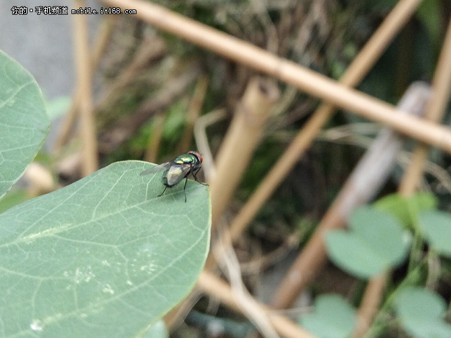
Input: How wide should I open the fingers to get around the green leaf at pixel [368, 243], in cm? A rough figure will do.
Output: Roughly 2 cm.
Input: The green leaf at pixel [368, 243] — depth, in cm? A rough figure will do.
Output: Its depth is about 13 cm.
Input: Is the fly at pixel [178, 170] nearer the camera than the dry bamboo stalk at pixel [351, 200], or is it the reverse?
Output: The fly.
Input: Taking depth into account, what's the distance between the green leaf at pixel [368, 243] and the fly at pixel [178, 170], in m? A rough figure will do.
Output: Just about 0.06 m.
